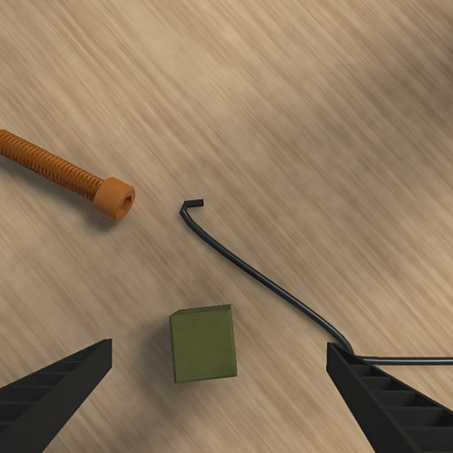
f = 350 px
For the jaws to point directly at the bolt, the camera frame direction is up.
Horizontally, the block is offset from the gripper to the left.
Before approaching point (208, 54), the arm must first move 0.5 in left and 6.9 in up.
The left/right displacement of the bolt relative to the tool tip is 3.9 in left.
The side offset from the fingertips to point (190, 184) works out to 0.9 in left.
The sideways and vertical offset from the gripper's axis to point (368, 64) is 4.0 in right and 6.7 in up.
